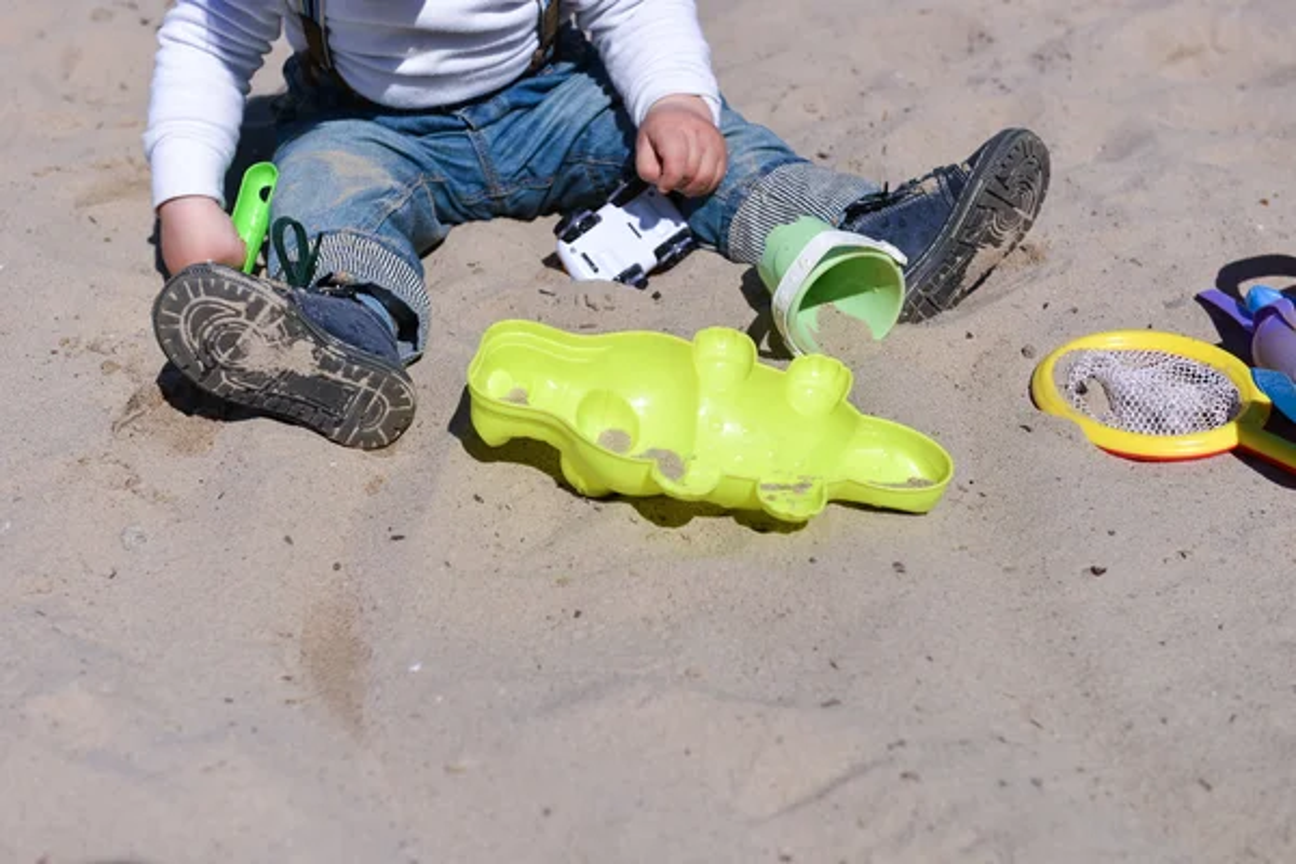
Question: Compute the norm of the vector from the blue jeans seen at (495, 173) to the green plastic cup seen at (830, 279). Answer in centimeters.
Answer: Approximately 23.2 centimeters.

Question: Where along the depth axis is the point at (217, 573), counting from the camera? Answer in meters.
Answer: Approximately 1.007 meters.

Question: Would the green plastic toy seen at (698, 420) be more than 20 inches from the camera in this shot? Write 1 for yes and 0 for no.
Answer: 1

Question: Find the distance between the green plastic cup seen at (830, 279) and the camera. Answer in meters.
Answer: Approximately 1.181 meters.

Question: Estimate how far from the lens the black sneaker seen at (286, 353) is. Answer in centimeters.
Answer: Approximately 104.9 centimeters.

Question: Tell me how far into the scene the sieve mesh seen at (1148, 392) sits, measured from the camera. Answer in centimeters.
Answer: Approximately 112.5 centimeters.

